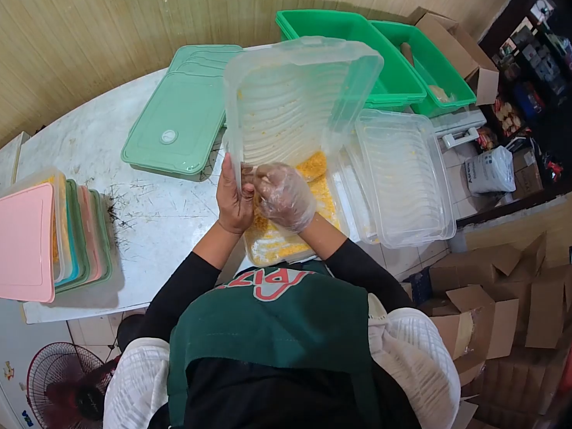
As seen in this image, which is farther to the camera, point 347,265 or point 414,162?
point 414,162

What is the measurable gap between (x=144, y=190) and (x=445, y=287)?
165.5cm

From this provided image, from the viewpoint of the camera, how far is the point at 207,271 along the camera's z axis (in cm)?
39.3

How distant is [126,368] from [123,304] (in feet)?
0.997

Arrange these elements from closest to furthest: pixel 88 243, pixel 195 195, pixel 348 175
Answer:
pixel 88 243 < pixel 195 195 < pixel 348 175

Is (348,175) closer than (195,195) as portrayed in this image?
No

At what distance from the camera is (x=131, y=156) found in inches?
17.63

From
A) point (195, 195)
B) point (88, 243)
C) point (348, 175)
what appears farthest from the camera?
point (348, 175)

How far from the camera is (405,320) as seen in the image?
259 mm

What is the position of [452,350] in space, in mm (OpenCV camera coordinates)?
(730, 569, 697)

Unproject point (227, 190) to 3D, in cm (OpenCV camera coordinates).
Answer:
(-8.4, -3.5, 33.4)

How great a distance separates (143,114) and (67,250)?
38.2 cm

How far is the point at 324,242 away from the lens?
0.401m

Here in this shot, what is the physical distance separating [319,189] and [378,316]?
1.123ft

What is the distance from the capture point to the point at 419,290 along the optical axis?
1.430m

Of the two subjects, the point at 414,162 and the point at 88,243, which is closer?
the point at 88,243

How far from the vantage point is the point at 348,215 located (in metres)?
0.538

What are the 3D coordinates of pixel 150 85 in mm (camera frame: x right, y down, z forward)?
(-383, -378, 533)

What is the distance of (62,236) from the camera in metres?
0.258

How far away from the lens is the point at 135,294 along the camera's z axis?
42.7 centimetres

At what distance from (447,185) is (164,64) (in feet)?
3.224

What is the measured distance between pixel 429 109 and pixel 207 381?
0.811 metres

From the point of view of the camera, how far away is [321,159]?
49.9 centimetres
